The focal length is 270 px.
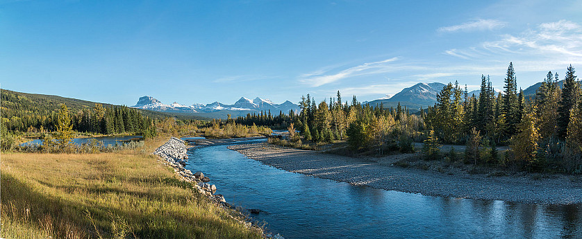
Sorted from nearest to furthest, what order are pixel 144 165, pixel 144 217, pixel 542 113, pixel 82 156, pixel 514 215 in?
pixel 144 217
pixel 514 215
pixel 144 165
pixel 82 156
pixel 542 113

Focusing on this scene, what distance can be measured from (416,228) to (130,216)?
1274cm

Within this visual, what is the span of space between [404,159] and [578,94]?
25819 mm

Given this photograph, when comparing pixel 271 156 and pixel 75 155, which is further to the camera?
pixel 271 156

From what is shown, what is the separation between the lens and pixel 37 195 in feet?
32.5

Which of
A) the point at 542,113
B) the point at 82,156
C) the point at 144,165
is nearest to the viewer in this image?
the point at 144,165

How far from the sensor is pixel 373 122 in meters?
40.9

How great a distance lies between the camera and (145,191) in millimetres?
13492

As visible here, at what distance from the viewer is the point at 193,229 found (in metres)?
8.44

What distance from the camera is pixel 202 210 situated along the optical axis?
11.0 m

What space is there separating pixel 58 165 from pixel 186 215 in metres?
16.0

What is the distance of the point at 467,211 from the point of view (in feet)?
51.9

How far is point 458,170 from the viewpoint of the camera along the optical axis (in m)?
26.0

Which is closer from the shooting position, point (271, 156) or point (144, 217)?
point (144, 217)

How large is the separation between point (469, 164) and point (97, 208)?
2985 centimetres

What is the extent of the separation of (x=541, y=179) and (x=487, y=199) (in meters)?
7.56

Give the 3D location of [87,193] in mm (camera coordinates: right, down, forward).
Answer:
(-8896, 3243, 11703)

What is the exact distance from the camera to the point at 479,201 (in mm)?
17906

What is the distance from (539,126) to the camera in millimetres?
28078

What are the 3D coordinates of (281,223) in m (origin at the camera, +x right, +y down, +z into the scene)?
(-0.50, 5.55, 14.29)

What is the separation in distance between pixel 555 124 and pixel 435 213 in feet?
93.5

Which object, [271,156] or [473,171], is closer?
[473,171]

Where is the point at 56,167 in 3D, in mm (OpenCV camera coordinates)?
(-15747, 3266, 18016)
